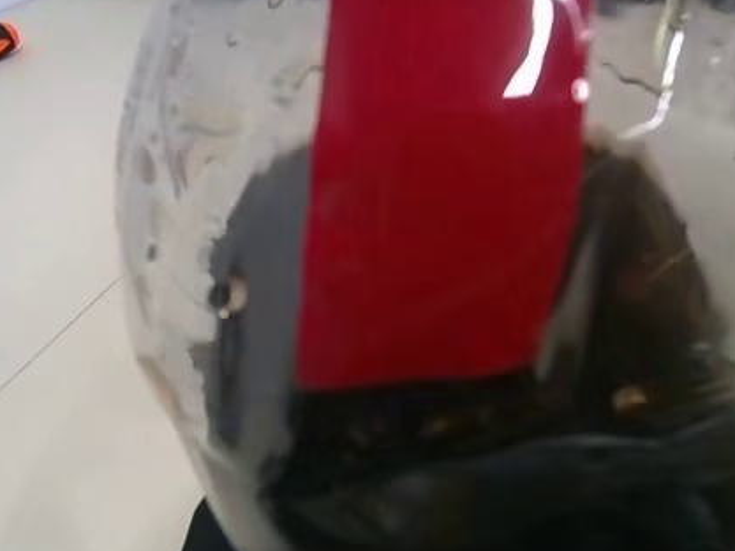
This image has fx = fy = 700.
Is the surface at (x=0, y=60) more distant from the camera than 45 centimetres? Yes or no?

yes

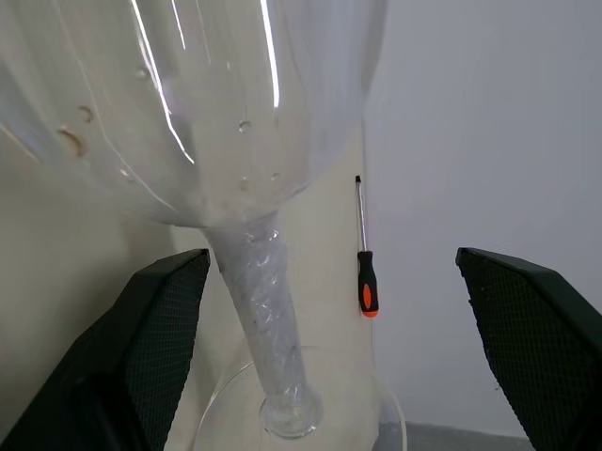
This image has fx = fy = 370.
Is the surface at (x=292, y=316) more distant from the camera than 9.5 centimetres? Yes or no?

yes

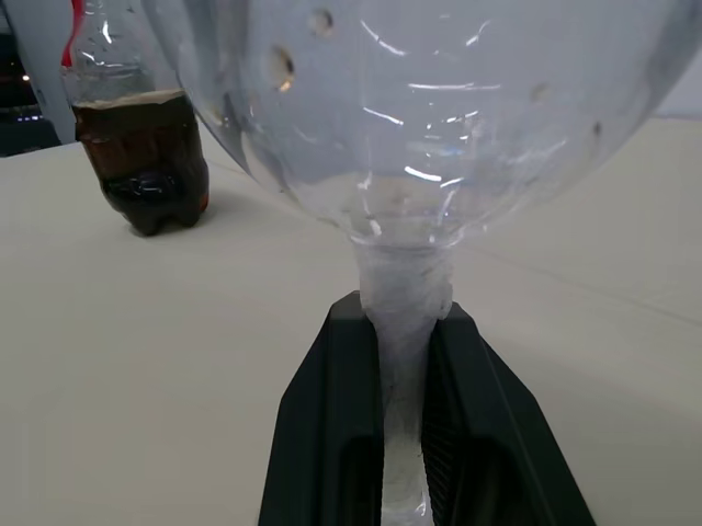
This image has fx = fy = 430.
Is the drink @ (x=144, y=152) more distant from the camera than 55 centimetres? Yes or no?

no

